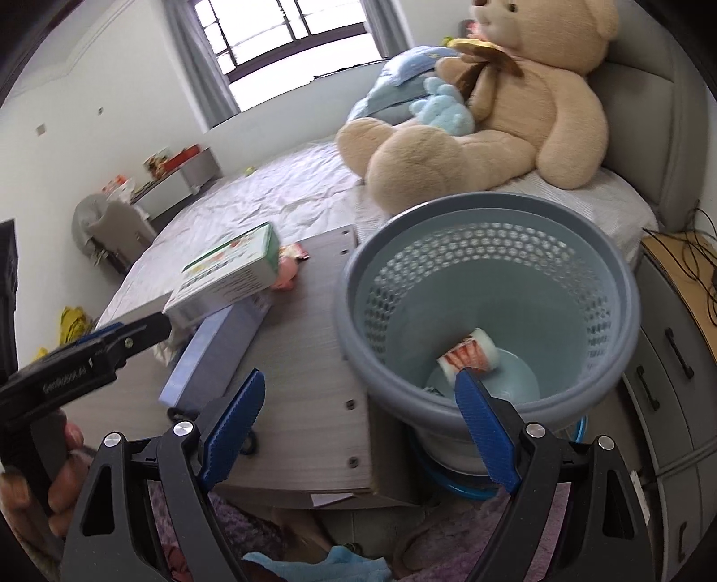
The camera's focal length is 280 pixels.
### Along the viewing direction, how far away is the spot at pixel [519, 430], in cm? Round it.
~7 centimeters

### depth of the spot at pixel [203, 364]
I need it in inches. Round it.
~8 inches

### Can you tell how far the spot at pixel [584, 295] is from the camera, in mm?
~217 millimeters

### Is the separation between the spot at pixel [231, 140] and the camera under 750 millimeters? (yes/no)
No

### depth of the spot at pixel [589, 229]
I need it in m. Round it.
~0.19 meters

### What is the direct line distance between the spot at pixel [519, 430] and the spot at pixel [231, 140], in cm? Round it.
~203 centimeters

